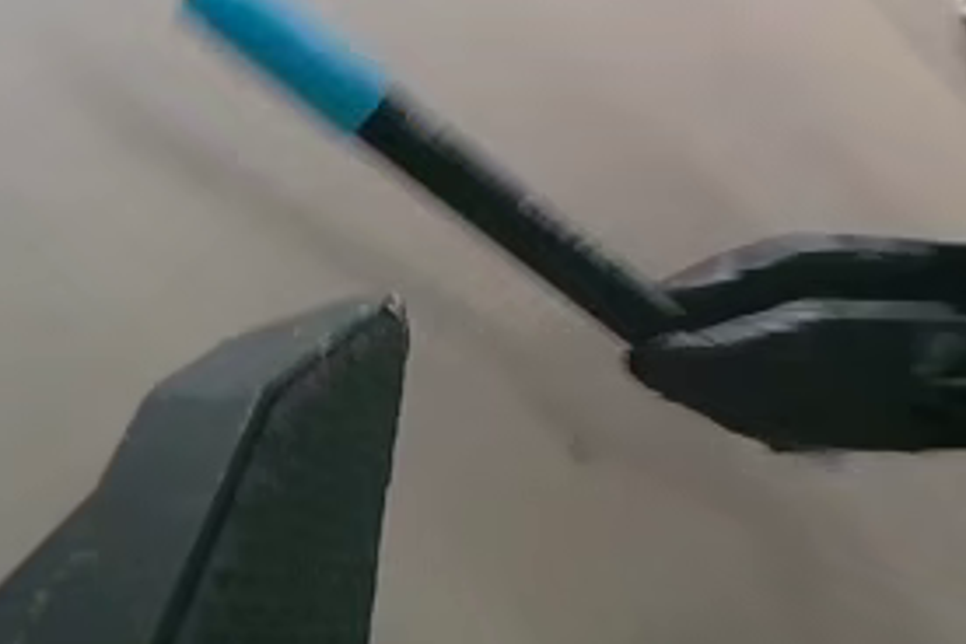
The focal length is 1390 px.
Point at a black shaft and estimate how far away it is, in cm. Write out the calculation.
Location: (400, 134)
Endpoints: (375, 113), (662, 331)
Apparent size = √((662 - 375)² + (331 - 113)²) = 360 px
True size ≈ 6.3 cm
Distance from the camera = focal length · true size / apparent size = 1390 · 6.3 / 360 = 24.3 cm
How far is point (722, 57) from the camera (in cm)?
40.8
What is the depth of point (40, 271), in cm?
20.4
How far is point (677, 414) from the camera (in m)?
0.270
